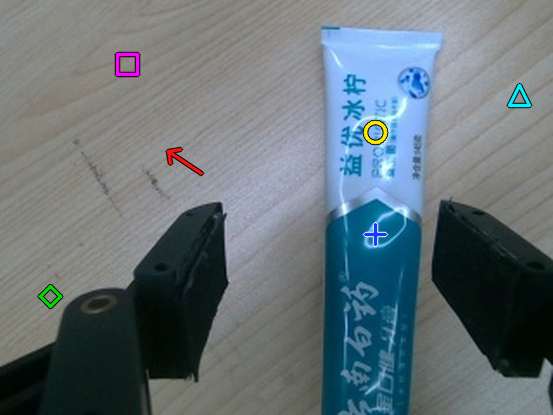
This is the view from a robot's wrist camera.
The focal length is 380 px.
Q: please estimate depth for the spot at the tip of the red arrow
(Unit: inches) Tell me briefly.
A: Somewhere near 6.5 inches.
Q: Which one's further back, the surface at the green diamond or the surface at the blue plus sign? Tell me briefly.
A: the surface at the green diamond
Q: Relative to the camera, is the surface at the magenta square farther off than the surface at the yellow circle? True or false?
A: True
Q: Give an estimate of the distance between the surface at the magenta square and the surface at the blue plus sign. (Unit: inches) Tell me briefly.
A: 5.2 inches
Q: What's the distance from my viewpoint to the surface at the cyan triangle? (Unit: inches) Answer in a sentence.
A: Its depth is about 5.6 inches.
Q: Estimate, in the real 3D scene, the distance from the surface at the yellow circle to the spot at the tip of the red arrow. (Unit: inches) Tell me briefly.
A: Straight line: 3.5 inches.
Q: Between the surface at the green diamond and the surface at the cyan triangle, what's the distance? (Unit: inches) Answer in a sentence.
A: They're about 8.6 inches apart.
